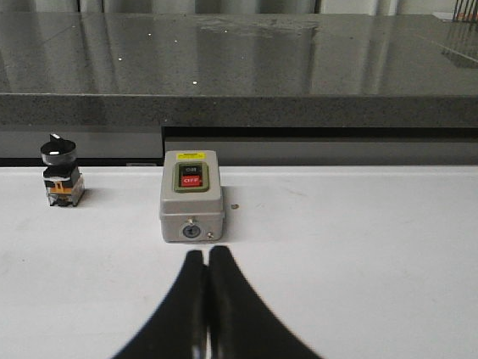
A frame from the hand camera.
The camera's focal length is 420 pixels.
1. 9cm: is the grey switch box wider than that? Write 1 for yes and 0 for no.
0
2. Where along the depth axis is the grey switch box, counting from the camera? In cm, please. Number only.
37.5
